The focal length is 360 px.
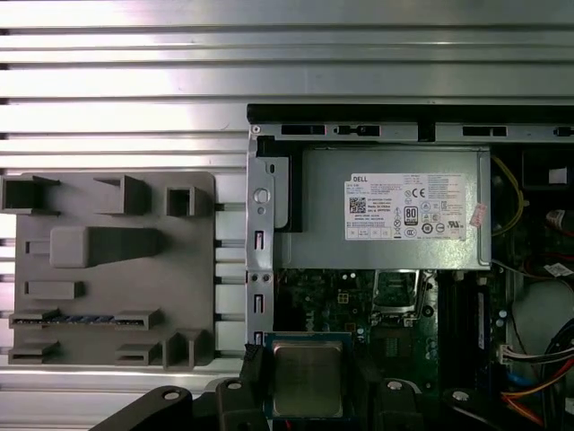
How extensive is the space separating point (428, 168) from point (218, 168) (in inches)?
9.19

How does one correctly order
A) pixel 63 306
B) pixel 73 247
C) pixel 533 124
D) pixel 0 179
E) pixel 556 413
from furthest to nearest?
pixel 63 306
pixel 0 179
pixel 556 413
pixel 73 247
pixel 533 124

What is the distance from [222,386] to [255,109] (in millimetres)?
160

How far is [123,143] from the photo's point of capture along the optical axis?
39.3 cm

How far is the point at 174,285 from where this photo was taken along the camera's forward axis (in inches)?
14.96

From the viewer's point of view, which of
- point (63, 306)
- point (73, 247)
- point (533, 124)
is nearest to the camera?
point (533, 124)

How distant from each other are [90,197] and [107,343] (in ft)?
0.523

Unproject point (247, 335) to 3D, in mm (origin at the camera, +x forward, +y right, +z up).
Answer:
(211, -24, -69)

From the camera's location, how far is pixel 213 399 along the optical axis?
0.348ft

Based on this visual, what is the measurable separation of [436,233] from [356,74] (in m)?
0.236

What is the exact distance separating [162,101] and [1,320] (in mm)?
302

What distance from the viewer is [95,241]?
254mm

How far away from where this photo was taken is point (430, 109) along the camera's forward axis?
0.706 feet

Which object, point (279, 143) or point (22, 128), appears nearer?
point (279, 143)

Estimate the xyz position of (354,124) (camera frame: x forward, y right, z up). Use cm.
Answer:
(21.8, 4.1, 5.9)

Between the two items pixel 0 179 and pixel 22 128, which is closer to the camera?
pixel 0 179

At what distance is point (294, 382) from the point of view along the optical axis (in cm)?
14.6

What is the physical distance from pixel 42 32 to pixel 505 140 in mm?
481

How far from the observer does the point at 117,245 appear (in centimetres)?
29.1

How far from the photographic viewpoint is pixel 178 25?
15.55 inches

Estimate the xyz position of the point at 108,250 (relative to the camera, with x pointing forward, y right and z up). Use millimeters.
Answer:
(274, -139, -23)

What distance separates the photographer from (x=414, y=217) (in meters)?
0.226

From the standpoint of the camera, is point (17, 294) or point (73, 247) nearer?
point (73, 247)
